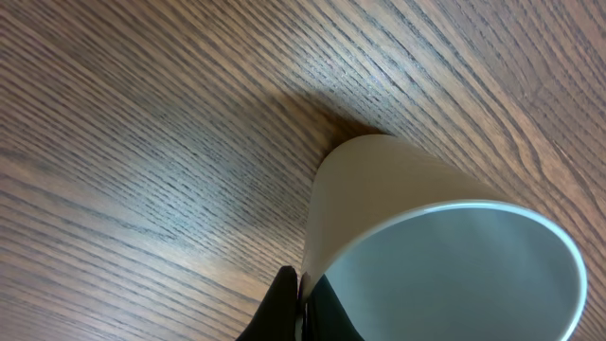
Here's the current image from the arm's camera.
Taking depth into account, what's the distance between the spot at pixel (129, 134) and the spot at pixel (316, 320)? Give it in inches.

4.7 in

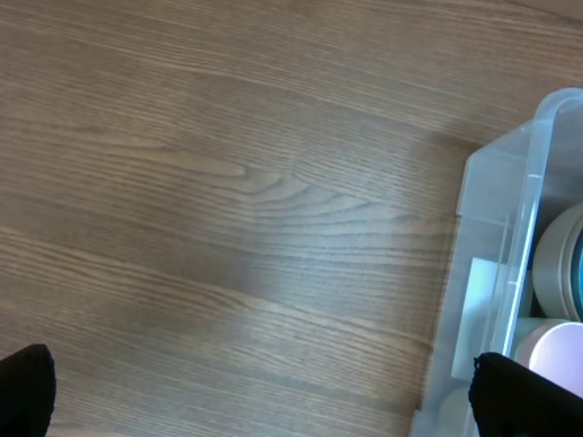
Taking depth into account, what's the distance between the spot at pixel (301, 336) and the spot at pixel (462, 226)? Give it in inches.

8.0 in

